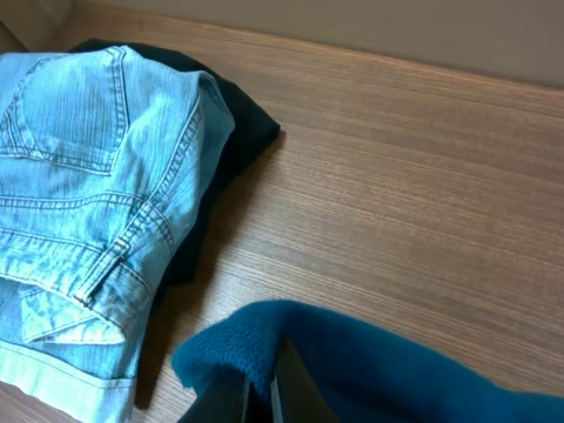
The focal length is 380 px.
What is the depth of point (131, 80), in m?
0.302
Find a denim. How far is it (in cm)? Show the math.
Position in the image: (103, 127)
Edges: (9, 382), (129, 48)
Apparent size = sqrt((129 - 9)^2 + (382 - 48)^2) = 355 px
Actual size ≈ 30.4 cm
Depth = focal length * actual size / apparent size = 380 * 30.4 / 355 = 32.5 cm
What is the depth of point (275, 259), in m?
0.340
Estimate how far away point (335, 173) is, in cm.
36.2
